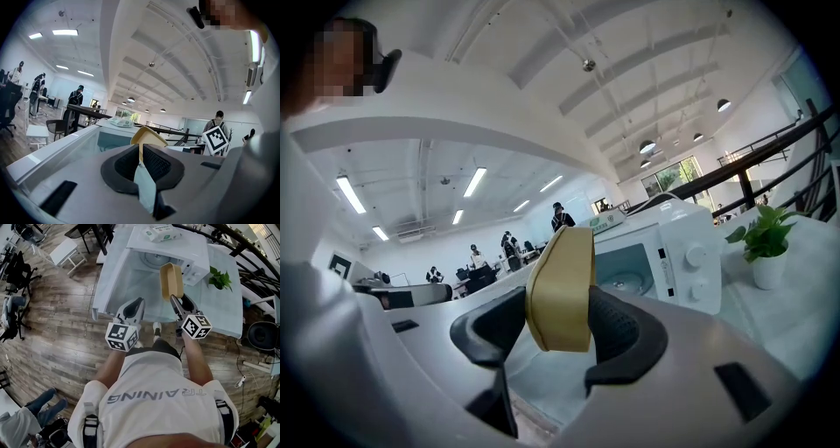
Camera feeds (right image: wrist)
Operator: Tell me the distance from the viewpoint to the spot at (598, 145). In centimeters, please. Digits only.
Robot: 461.4
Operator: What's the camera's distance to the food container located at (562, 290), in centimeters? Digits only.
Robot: 8.9
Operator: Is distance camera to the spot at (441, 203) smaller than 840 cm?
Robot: Yep
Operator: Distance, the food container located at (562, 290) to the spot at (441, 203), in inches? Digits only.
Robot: 221.8
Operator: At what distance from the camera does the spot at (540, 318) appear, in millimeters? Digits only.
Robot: 86
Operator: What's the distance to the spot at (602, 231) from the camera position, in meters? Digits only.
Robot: 0.400
